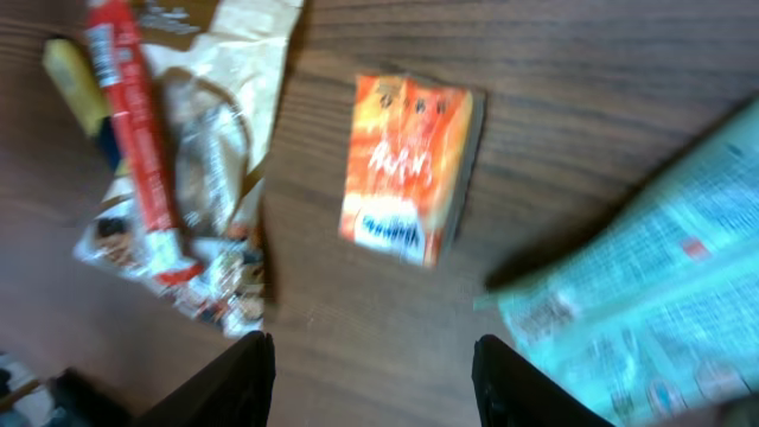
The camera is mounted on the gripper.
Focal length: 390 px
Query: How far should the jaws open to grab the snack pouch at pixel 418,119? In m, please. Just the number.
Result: 0.05
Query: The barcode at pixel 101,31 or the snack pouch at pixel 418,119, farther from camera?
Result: barcode
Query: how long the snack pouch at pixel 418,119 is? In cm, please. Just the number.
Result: 7
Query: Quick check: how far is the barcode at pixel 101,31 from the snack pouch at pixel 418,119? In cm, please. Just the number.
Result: 18
